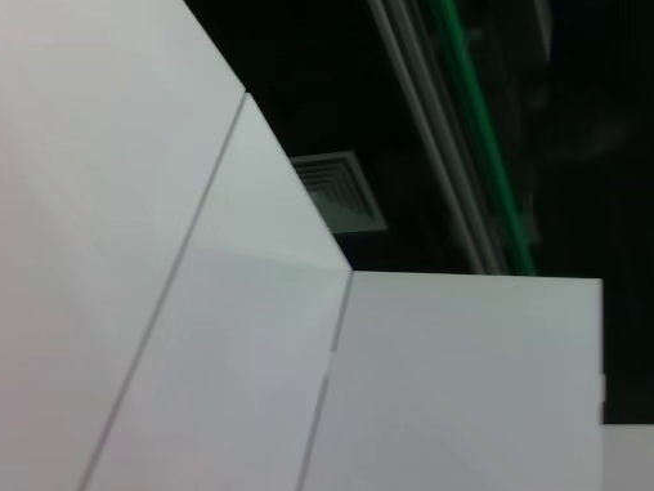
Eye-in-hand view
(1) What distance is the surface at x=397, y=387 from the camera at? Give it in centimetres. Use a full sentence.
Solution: The surface at x=397, y=387 appears at a camera distance of 111 cm.
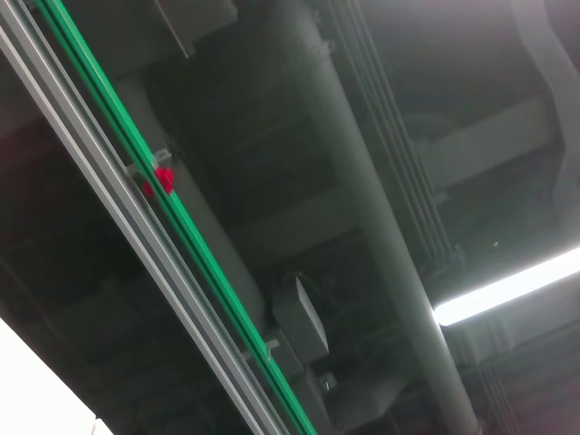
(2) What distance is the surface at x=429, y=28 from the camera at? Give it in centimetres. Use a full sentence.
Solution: The surface at x=429, y=28 appears at a camera distance of 246 cm.
